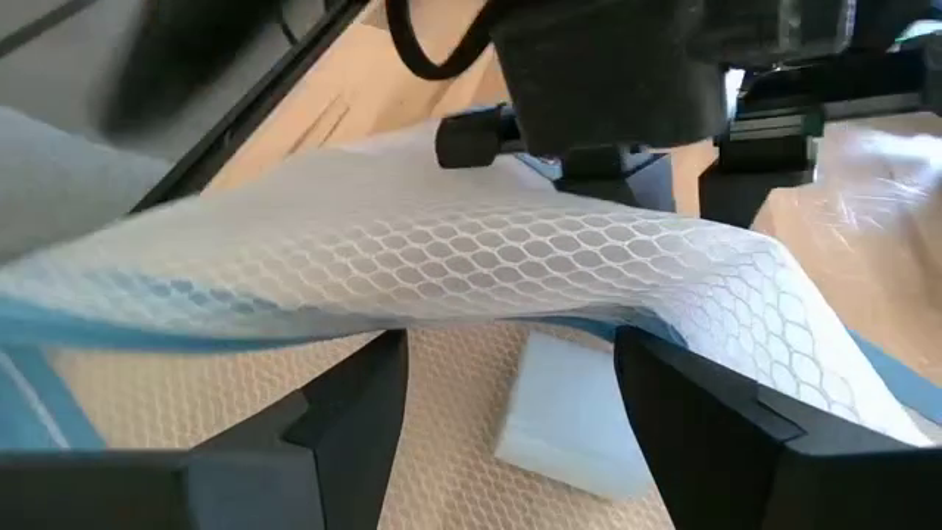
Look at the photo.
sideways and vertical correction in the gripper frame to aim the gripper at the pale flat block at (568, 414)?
It's 2.5 cm to the right and 5.7 cm down.
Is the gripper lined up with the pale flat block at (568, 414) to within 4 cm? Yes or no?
No
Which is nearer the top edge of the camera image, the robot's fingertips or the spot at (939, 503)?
The robot's fingertips are nearer the top of the camera image than the spot at (939, 503).
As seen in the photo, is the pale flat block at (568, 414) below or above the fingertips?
In the photo, the pale flat block at (568, 414) is below the fingertips.
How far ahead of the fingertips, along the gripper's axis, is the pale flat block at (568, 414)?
5.0 cm more.
